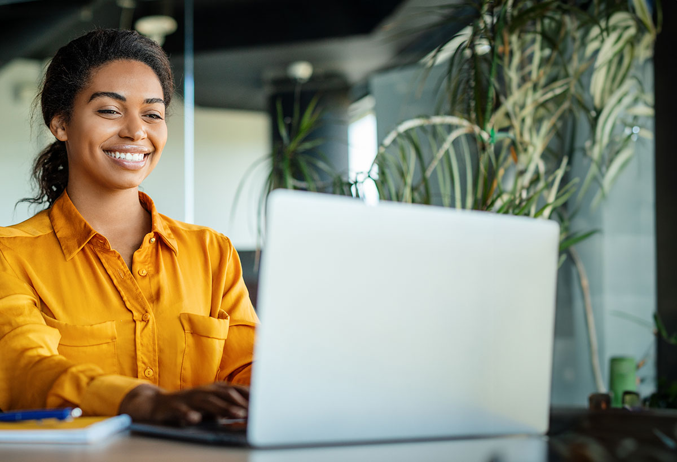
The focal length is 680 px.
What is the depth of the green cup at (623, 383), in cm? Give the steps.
Opposite edges: (620, 356), (620, 407)
Physical size ~ 18.4 cm
Size in pixels = 407 - 356 = 51 px
Distance from the camera = focal length * physical size / size in pixels = 680 * 18.4 / 51 = 245.3 cm
